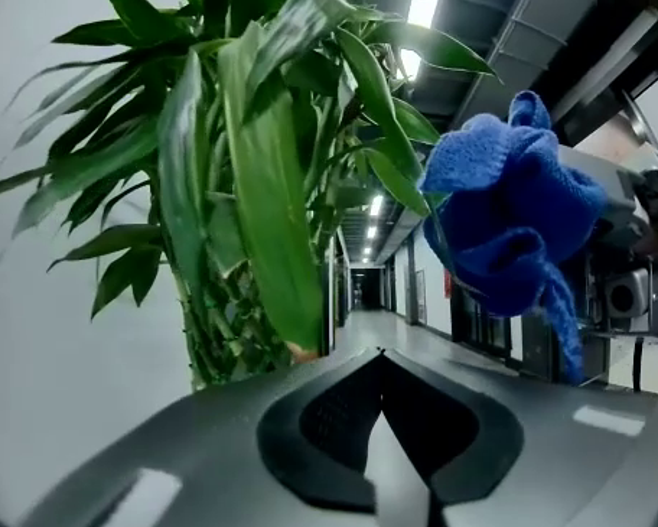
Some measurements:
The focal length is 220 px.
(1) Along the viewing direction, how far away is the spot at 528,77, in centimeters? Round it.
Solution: 104 centimeters
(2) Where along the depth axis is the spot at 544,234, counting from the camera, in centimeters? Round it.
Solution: 6 centimeters
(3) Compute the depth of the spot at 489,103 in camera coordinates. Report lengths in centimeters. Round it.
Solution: 151 centimeters
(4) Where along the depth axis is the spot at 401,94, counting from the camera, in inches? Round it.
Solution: 76 inches
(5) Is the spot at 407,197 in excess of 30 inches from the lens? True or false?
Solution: False
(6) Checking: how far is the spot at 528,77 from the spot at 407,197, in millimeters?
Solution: 2360 millimeters
